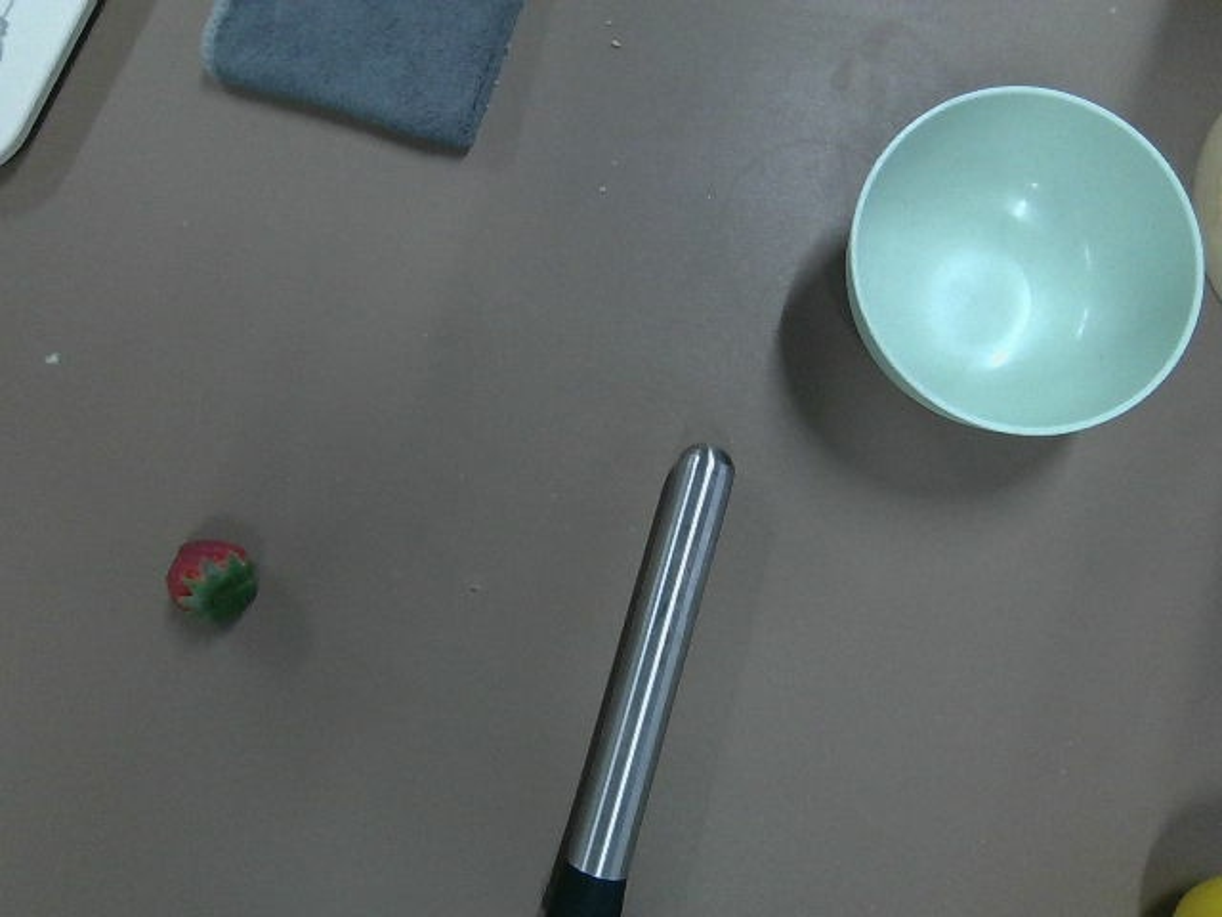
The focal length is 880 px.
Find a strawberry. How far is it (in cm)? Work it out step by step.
Location: (210, 581)
Edges: (211, 541), (211, 619)
Apparent size = 619 - 541 = 78 px
True size ≈ 3.0 cm
Depth = focal length × true size / apparent size = 880 × 3.0 / 78 = 33.8 cm
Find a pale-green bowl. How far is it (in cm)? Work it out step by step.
Location: (1028, 262)
Edges: (1025, 86), (1025, 432)
Apparent size = 432 - 86 = 346 px
True size ≈ 13.3 cm
Depth = focal length × true size / apparent size = 880 × 13.3 / 346 = 33.8 cm
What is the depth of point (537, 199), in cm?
38.5
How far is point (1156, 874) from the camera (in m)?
0.361
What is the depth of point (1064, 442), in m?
0.379
